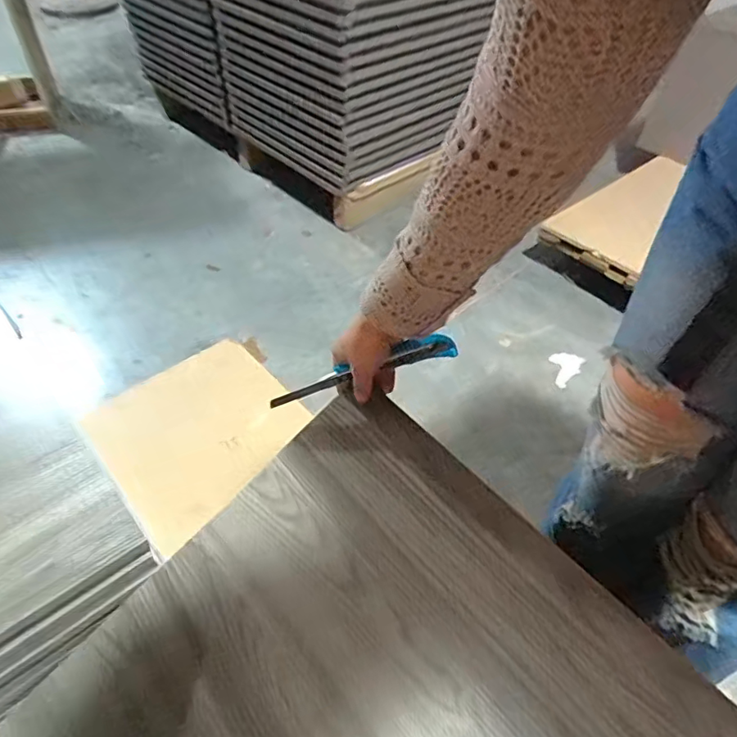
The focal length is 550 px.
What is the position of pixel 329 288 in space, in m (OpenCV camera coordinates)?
(-0.115, -0.236, 1.614)

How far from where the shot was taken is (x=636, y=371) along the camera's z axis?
51.3 centimetres

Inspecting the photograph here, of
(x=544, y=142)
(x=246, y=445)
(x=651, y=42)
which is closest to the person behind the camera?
(x=651, y=42)

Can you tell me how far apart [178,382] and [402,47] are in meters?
1.180

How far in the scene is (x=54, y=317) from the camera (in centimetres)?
143.4

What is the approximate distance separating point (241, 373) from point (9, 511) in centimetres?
58.4

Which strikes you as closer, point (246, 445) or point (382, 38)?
point (246, 445)

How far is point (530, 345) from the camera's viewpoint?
1.421 m

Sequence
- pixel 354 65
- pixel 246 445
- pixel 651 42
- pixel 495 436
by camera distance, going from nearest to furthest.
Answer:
pixel 651 42 → pixel 246 445 → pixel 495 436 → pixel 354 65

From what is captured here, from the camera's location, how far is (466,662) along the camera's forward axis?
1.574ft

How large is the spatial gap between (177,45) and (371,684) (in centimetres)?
197.9

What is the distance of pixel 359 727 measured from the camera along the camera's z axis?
0.472m

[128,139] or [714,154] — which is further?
[128,139]

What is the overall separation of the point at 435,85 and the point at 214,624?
1.712 metres

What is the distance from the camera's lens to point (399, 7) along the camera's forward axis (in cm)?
146.4

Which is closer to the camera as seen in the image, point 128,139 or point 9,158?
point 9,158

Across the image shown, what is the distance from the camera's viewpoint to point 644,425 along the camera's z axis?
53.5 centimetres

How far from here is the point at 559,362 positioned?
1.372m

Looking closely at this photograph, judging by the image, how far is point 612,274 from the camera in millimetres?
1484

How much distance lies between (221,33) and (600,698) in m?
1.913

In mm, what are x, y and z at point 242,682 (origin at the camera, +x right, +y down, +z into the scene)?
(-117, 293, 510)

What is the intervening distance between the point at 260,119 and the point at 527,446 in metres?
1.372

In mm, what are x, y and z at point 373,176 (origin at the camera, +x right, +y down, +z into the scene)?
(17, -618, 1757)
